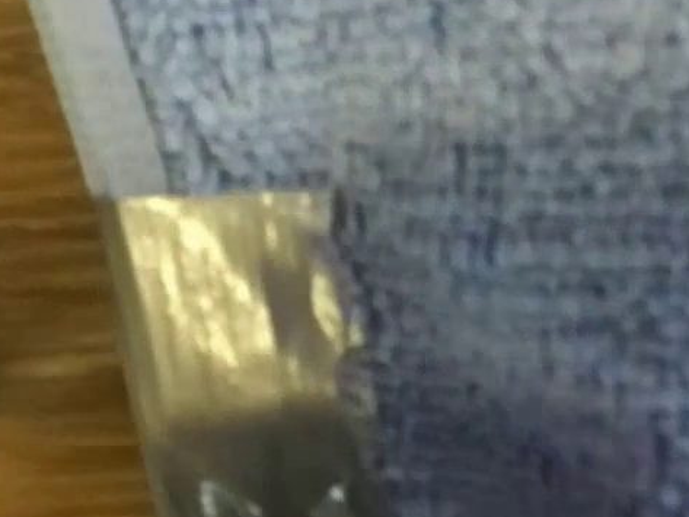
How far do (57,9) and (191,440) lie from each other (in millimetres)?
57

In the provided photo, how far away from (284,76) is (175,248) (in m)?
0.026

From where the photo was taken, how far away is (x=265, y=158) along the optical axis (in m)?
0.136

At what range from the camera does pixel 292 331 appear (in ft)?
0.451

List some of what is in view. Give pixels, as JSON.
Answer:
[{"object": "shiny clear strip", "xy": [233, 322]}, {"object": "towel", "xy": [641, 131]}]

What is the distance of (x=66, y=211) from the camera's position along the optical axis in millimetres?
143

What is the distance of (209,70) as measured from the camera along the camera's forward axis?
136mm

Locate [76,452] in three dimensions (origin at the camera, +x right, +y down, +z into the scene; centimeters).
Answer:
(-3.8, 2.7, 14.9)

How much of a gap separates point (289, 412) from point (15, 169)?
48 mm

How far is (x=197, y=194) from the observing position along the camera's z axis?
0.138m

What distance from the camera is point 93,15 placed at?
0.444ft

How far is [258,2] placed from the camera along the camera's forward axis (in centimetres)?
13.4

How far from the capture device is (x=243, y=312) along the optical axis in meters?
0.138

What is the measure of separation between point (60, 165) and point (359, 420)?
5.1 cm

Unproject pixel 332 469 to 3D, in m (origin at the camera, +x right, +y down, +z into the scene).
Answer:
(-0.002, 0.028, 0.140)
